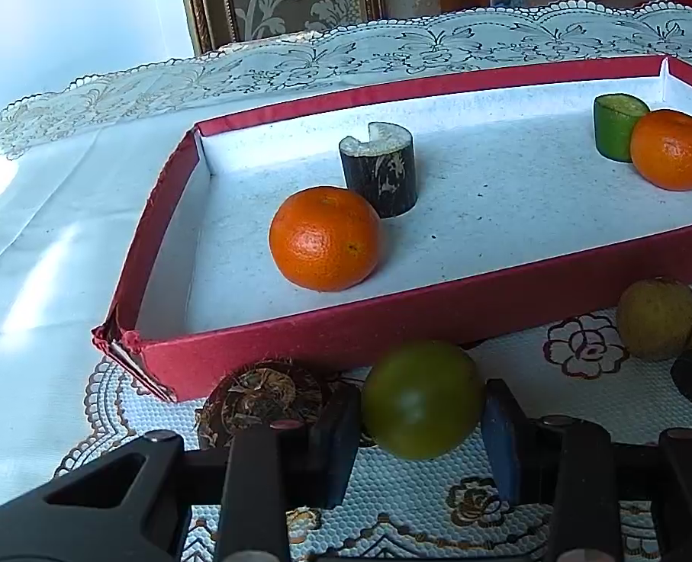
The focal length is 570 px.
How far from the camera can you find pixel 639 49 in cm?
43.8

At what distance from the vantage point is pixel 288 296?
0.745 ft

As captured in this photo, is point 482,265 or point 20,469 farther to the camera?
point 482,265

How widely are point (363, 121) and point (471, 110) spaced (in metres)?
0.065

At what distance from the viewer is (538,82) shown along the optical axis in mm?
323

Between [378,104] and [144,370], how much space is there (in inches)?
8.53

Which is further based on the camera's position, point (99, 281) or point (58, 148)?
point (58, 148)

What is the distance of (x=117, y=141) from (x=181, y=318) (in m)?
0.260

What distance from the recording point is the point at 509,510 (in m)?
0.139

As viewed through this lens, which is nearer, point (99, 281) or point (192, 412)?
point (192, 412)

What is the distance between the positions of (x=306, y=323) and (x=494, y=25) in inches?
19.34

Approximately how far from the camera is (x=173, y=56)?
818 mm

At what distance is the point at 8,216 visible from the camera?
1.136 feet

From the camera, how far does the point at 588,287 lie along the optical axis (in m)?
0.177

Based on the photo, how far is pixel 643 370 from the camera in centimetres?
16.5

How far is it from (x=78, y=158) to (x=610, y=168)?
374 mm

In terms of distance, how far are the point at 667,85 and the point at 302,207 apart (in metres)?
0.277

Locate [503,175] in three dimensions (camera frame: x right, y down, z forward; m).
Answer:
(0.079, -0.053, 0.277)

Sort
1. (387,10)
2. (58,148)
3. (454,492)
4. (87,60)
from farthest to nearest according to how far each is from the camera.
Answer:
(387,10) > (87,60) > (58,148) > (454,492)

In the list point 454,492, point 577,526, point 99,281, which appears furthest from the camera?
point 99,281

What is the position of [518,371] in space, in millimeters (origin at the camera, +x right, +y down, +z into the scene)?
(55, 30, 177)

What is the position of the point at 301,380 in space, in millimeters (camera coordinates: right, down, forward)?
(-13, 28, 162)

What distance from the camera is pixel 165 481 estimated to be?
0.279ft
